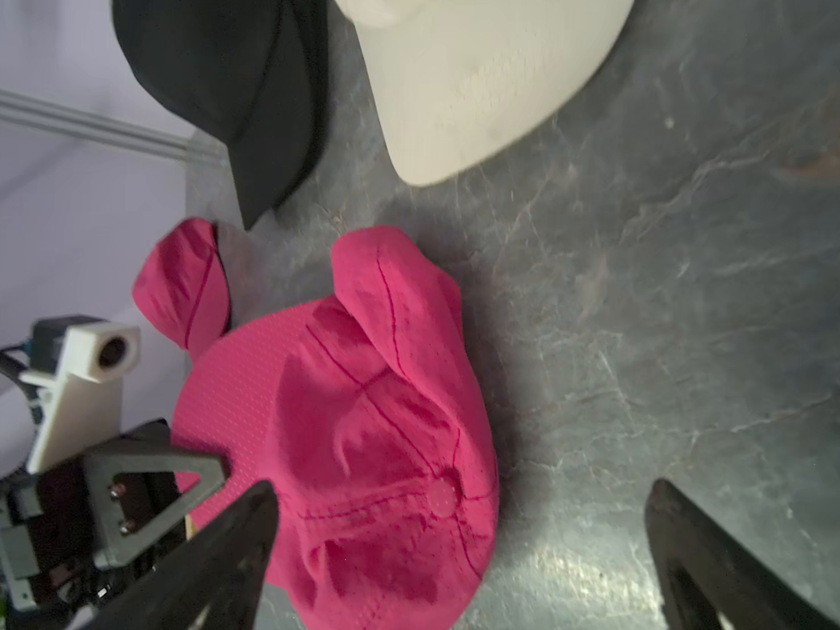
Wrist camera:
[request] Which would be the incorrect pick if the instruction was 'take the one on the right in this view', the brim seen at <494, 54> or the black cap seen at <222, 57>?
[reply] The black cap
[request] Suppose the brim seen at <494, 54> got nudged directly away from the black cap seen at <222, 57>. Would it move to the right or left in the image?
[reply] Right
[request] With fake shallow focus locked on the nearest part of the scene, which of the brim seen at <494, 54> or the black cap seen at <222, 57> would look softer?
[reply] The black cap
[request] In a camera coordinate system whose z axis points into the scene, would the brim seen at <494, 54> sit at a lower z than the black cap seen at <222, 57>?
[reply] Yes
